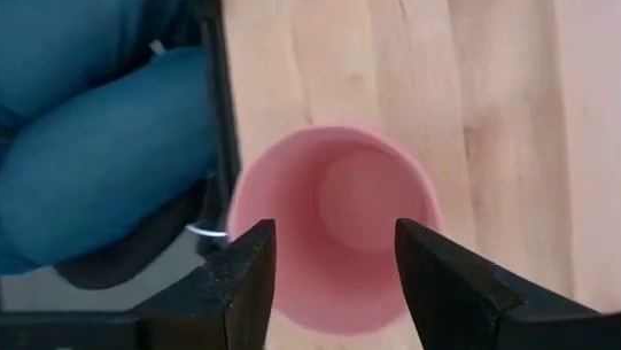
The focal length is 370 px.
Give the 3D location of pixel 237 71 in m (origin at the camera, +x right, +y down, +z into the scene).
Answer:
(-0.051, -0.072, 0.259)

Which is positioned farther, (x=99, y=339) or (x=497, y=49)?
(x=497, y=49)

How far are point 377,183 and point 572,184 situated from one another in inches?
4.05

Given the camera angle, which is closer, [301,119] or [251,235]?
[251,235]

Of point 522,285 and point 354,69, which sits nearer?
point 522,285

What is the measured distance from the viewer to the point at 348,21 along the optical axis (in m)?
0.231

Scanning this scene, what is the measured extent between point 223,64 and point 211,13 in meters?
0.037

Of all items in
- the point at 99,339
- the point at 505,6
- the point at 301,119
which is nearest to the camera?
the point at 99,339

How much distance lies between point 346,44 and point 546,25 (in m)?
0.109

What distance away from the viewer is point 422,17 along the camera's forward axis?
216 millimetres

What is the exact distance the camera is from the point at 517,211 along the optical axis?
0.207 m

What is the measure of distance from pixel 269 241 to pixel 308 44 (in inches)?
7.08

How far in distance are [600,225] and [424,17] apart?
0.146 metres

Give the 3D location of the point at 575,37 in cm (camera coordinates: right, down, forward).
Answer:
(13.7, -7.1, 19.2)

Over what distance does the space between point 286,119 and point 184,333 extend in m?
0.213

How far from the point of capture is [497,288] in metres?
0.066

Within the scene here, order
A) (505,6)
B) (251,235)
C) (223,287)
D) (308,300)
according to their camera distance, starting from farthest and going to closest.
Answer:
(505,6) > (308,300) > (251,235) > (223,287)

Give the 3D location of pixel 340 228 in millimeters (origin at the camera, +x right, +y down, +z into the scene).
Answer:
(19, 35, 242)

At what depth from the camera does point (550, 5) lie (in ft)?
0.638

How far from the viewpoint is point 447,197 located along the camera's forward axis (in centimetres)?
21.9

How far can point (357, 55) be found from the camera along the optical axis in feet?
0.755

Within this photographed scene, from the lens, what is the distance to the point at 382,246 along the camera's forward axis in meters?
0.232

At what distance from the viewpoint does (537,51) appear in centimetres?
19.8
